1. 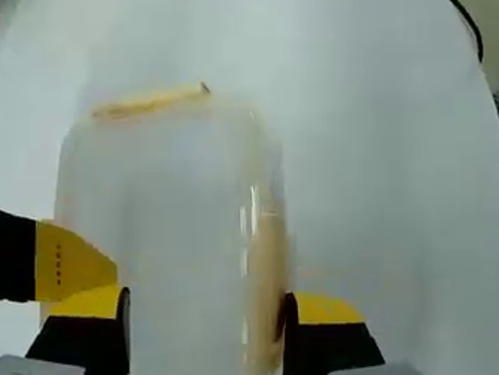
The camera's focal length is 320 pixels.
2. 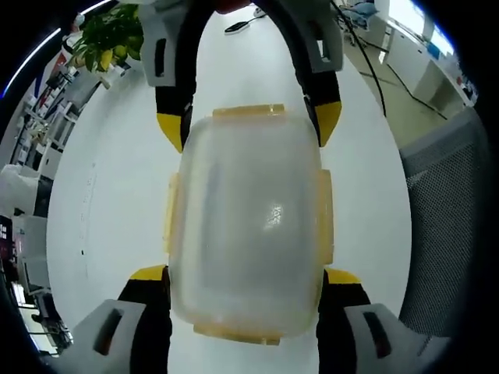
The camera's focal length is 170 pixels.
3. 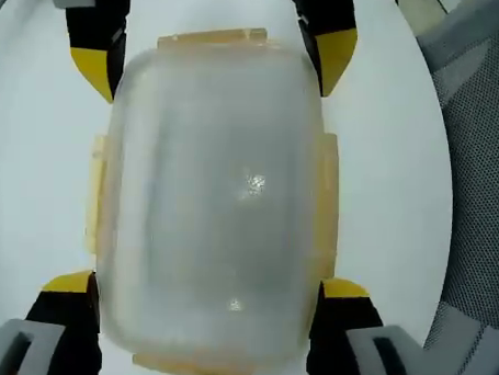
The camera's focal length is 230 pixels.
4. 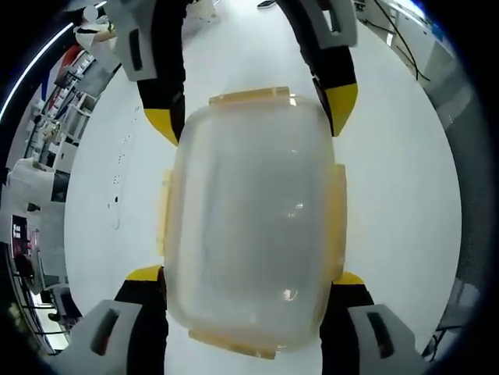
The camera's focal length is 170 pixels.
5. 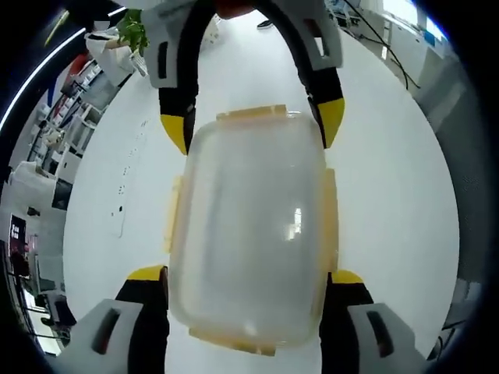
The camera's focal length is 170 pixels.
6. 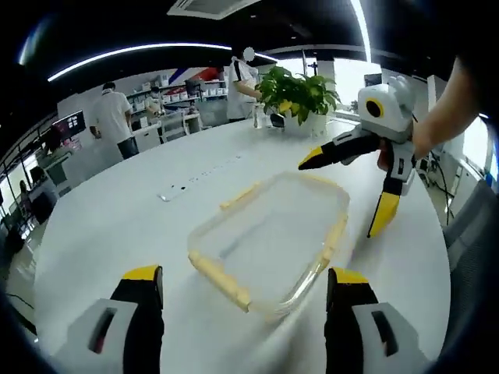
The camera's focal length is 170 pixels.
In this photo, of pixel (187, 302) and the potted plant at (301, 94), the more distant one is the potted plant at (301, 94).
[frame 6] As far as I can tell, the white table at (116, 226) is 252 millimetres from the camera.
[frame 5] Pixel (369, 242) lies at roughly 129 millimetres from the camera.
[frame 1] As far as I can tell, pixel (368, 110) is 190 millimetres from the camera.
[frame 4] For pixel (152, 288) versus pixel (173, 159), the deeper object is pixel (173, 159).
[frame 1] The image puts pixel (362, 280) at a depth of 173 millimetres.
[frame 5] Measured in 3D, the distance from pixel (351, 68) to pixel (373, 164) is 225 millimetres.
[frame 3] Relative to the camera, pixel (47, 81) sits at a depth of 188 millimetres.
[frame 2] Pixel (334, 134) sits 184 millimetres from the camera.
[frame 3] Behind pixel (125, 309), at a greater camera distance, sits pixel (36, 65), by 80 millimetres.
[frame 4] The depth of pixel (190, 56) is 268 millimetres.
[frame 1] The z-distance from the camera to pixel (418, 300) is 164 millimetres.
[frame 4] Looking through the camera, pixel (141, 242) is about 196 millimetres away.
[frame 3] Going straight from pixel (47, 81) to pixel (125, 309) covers 287 millimetres.
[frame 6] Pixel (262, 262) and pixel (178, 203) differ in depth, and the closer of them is pixel (262, 262).
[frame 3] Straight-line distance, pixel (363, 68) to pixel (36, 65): 421 millimetres.
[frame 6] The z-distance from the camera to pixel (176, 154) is 598 millimetres.
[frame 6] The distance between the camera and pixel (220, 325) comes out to 123 millimetres.
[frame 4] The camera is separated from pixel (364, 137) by 141 millimetres.
